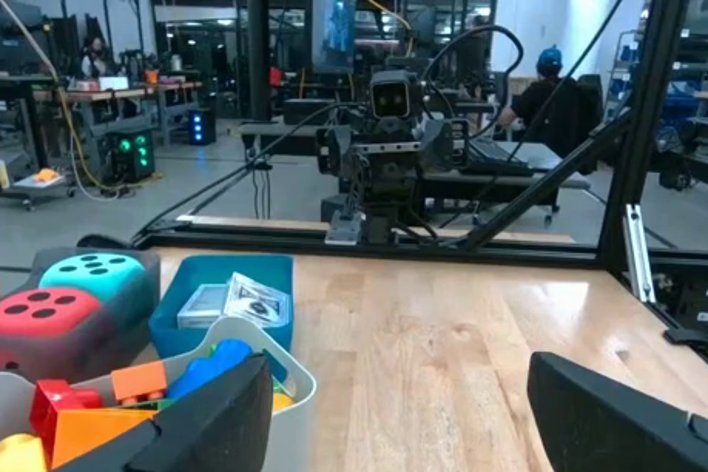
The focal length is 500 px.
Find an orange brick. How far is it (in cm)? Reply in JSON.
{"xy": [139, 384], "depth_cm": 33.1}
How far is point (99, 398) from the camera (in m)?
0.35
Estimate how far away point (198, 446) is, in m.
0.07
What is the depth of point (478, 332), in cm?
57.8
